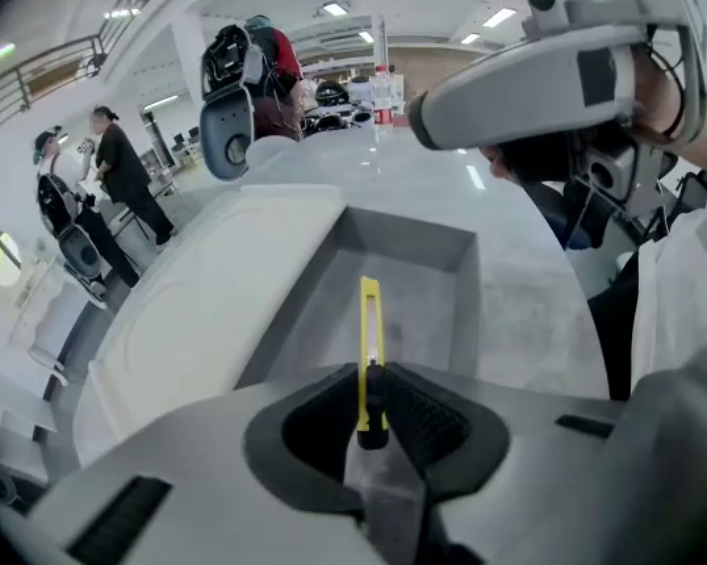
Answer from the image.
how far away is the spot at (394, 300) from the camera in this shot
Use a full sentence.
In camera coordinates, the spot at (394, 300) has a depth of 182 millimeters.
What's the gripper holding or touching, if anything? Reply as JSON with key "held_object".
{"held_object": "yellow utility knife"}
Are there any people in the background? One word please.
Yes
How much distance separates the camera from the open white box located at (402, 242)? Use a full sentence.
Along the camera's viewing axis, the open white box located at (402, 242) is 189 millimeters out.
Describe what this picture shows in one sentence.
A wrist-view shot of a gripper over a light-coloured table with a grey open tray, in a bright indoor workspace with people standing in the background.
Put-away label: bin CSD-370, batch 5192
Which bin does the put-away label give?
Bin CSD-370
